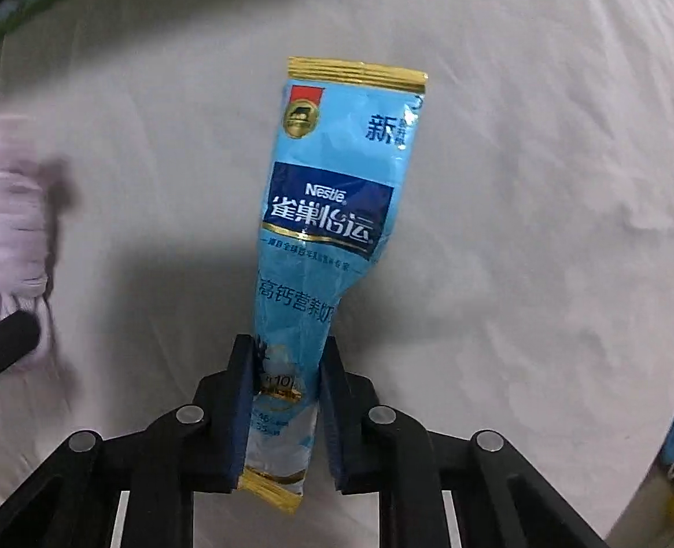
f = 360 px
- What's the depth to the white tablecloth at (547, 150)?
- Approx. 10.9 cm
